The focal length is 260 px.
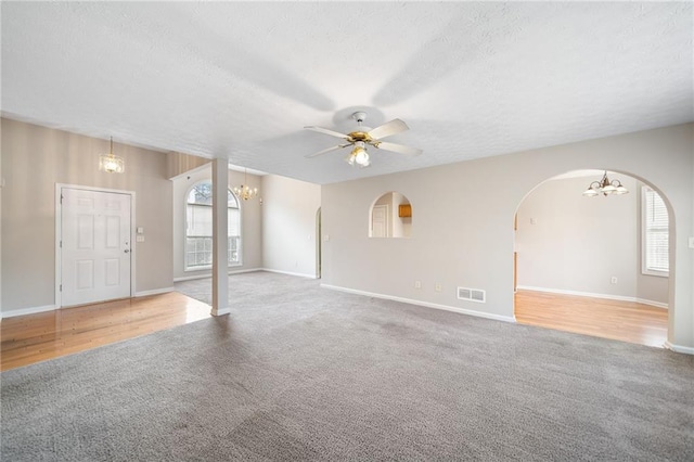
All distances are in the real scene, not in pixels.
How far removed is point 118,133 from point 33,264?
304 cm

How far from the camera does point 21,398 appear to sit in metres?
2.07

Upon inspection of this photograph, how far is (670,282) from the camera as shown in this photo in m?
2.95

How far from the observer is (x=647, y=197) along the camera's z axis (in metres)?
4.75

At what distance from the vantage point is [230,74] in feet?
6.22

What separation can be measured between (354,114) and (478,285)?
3.32 meters

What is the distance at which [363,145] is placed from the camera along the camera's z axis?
261 centimetres

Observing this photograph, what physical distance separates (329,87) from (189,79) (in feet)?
3.47

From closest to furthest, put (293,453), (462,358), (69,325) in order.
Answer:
(293,453)
(462,358)
(69,325)

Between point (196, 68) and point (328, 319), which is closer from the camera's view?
point (196, 68)

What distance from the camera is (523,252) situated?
6.14 meters

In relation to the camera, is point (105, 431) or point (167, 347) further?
point (167, 347)

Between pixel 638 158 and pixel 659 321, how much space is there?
2606 millimetres

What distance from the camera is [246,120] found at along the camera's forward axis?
8.86 feet

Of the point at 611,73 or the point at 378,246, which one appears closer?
the point at 611,73

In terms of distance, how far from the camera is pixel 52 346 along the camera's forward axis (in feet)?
9.89

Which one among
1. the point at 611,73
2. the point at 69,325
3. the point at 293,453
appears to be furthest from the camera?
the point at 69,325

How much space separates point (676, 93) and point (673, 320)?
2.42 m

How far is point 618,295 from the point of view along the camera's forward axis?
16.6 feet

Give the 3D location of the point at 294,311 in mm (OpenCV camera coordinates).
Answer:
(-884, 1359, 4367)

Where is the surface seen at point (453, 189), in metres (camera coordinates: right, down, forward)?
(1.81, -0.71, 4.39)

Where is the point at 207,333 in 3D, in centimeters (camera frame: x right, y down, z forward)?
(-183, 134, 341)

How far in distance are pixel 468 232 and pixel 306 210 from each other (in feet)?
16.3
